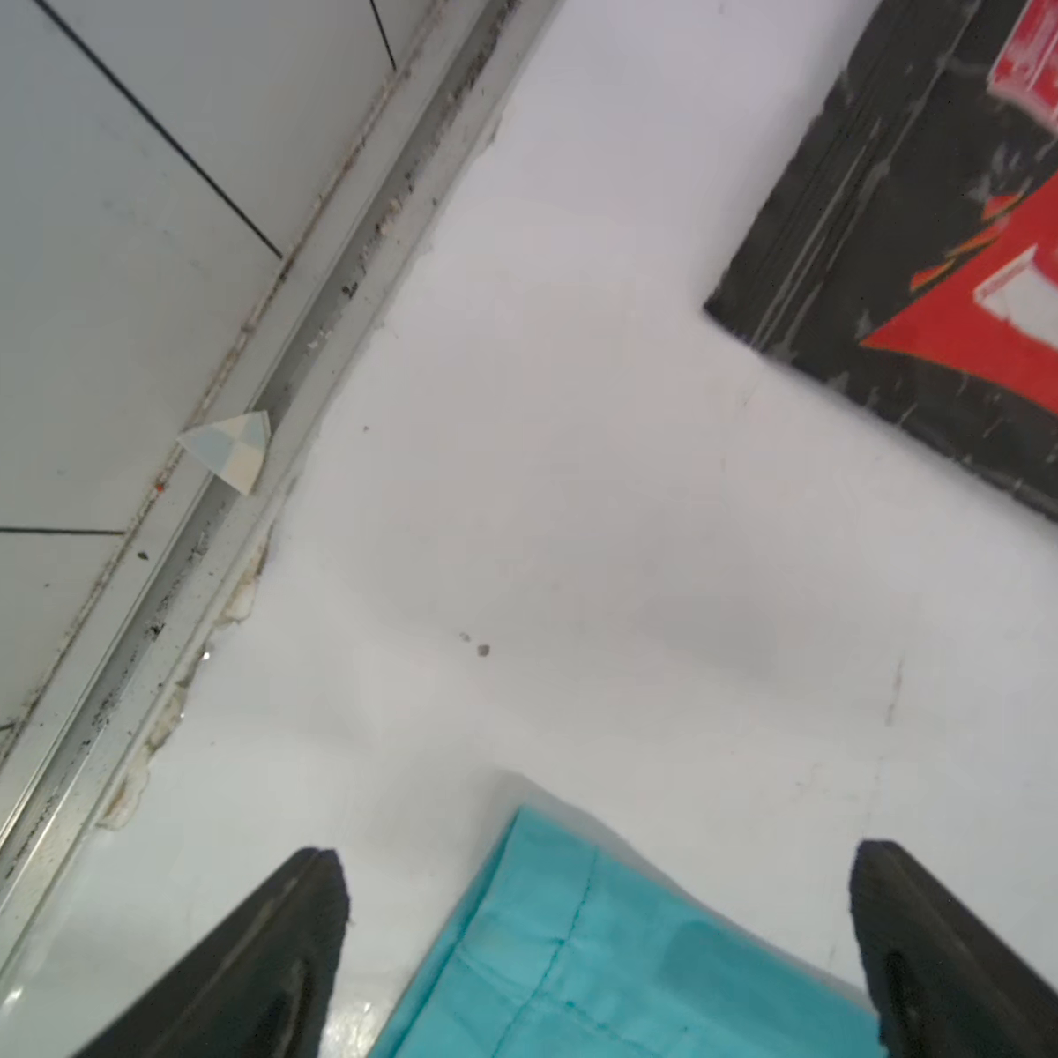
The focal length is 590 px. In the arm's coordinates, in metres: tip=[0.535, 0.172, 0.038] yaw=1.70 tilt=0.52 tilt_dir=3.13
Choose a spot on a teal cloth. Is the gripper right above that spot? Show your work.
Teal cloth: at (577, 964)
Spot straight below the gripper: (560, 808)
Error right in the image ≈ 0.003 m
Error up in the image ≈ -0.028 m
Image right, in the arm's axes = (cos(yaw), sin(yaw)) = (cos(1.70), sin(1.70)) = (-0.129, 0.992)
Image up, in the arm's axes = (-sin(yaw), cos(yaw)) = (-0.992, -0.129)
Move = error right * image right + error up * image up = 0.003 * (-0.129, 0.992) + (-0.028) * (-0.992, -0.129) = (0.027, 0.007) m
Target = tip + move = (0.535, 0.172) + (0.027, 0.007) = (0.562, 0.179) m
Distance to move = sqrt(0.027^2 + 0.007^2) = 0.028 m
Lined up (within 0.02 m)? 0.028 >= 0.02, so no
